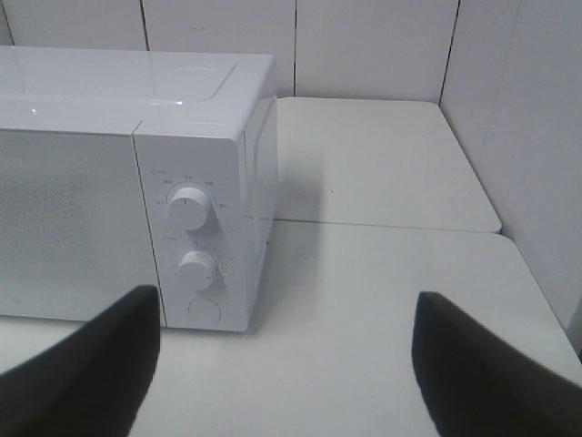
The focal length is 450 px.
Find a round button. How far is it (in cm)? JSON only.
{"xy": [191, 204], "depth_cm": 41.1}
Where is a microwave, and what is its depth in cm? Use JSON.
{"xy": [138, 155], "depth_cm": 40.6}
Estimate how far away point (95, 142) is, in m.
0.404
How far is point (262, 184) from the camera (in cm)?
55.2
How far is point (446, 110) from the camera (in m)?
1.052
